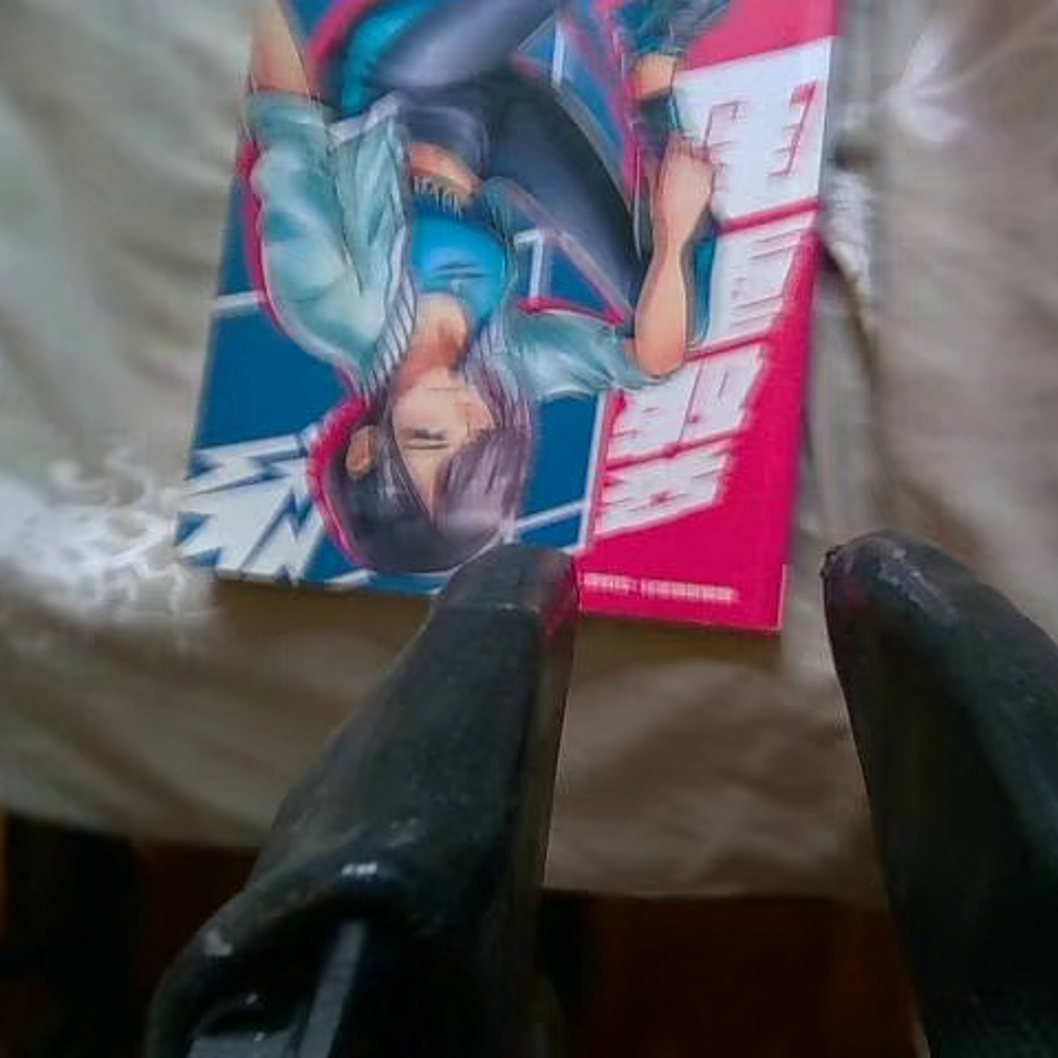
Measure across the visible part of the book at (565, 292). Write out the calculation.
True span ≈ 14.5 cm
Endpoints: (222, 258), (810, 317)
Span in pixels = √((810 − 222)² + (317 − 258)²) = 591 px
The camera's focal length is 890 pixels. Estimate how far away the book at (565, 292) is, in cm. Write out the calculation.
Depth = focal length × true span / span in pixels = 890 × 14.5 / 591 = 21.8 cm
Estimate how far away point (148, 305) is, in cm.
22.5
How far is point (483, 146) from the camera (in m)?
0.220
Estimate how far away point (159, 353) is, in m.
0.223
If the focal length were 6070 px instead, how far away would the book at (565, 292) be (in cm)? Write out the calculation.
Depth = focal length × true span / span in pixels = 6070 × 14.5 / 591 = 148.9 cm
